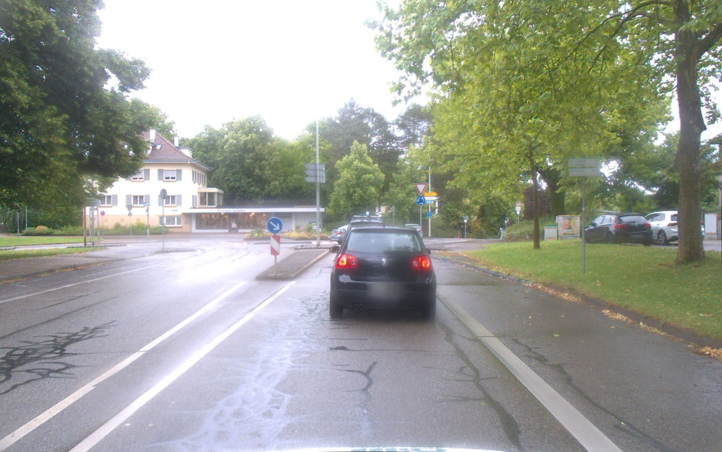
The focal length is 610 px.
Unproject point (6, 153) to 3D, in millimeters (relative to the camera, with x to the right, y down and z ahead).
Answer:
(-12403, -2268, 20920)

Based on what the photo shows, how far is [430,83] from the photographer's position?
13.6 meters

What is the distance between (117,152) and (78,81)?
317 cm

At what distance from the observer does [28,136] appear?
2180 cm

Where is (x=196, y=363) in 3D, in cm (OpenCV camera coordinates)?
(-186, 146, 663)

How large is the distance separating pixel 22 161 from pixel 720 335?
22.0 meters

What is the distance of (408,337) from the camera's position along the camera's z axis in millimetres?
8378

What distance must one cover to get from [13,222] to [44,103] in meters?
63.2

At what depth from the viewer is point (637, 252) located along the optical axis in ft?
64.2

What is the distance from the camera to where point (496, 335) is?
8.43 metres

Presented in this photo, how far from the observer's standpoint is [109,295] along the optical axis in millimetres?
13296

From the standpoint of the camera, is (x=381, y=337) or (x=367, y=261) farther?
(x=367, y=261)

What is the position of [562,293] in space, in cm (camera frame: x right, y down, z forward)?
(445, 155, 1381)

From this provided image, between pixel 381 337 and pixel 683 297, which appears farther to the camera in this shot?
pixel 683 297

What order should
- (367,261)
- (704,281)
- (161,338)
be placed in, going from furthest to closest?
(704,281), (367,261), (161,338)

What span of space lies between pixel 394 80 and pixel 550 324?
6172mm

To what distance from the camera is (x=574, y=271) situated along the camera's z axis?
1603 cm

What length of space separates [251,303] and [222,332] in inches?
114

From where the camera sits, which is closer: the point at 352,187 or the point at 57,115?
the point at 57,115

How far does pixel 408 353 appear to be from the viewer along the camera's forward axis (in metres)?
7.35

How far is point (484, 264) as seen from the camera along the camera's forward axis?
21.2 m

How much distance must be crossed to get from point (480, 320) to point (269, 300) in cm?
434

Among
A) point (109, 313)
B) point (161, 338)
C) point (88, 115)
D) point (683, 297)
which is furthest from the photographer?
point (88, 115)
